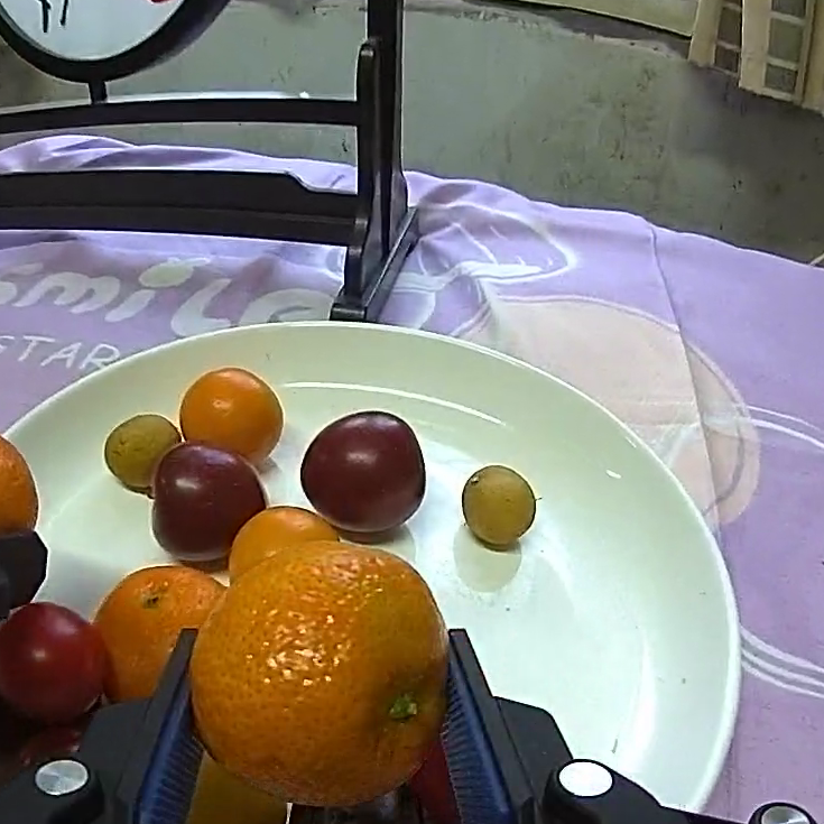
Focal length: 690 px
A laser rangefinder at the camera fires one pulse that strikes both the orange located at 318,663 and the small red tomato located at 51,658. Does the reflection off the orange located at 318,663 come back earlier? Yes.
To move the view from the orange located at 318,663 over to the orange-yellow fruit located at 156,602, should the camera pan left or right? Left.
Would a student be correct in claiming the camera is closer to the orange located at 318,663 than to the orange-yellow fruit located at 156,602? Yes.
